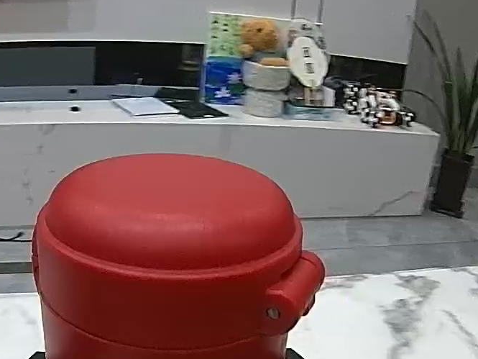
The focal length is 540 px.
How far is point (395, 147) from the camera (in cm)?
155.1
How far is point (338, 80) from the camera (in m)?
1.669
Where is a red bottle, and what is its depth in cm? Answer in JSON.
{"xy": [174, 275], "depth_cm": 9.3}
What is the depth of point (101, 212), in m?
0.098
